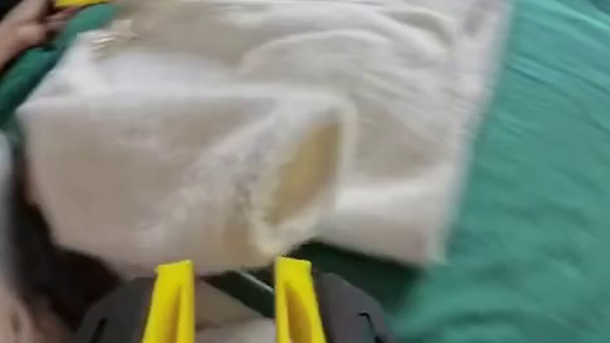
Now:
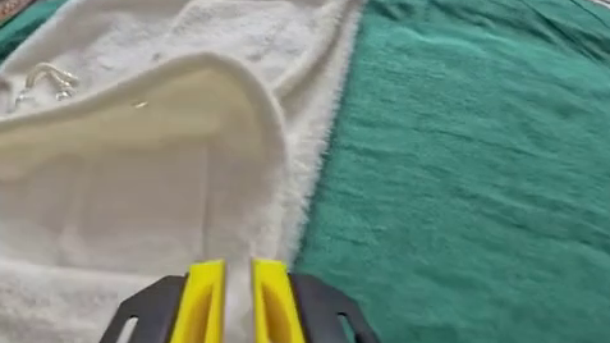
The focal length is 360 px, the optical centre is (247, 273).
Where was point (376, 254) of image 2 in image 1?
[527, 145]
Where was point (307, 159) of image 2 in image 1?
[476, 62]
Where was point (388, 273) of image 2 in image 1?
[535, 161]
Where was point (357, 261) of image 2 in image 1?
[511, 146]
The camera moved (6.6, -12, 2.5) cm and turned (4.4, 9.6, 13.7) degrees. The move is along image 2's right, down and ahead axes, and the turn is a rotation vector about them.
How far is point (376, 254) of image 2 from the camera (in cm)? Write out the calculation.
In image 1: (527, 145)
Lens distortion: too large to triangulate
Depth by eye ≈ 25.3 cm
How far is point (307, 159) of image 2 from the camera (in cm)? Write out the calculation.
In image 1: (476, 62)
Lens distortion: too large to triangulate
Depth by eye ≈ 27.6 cm
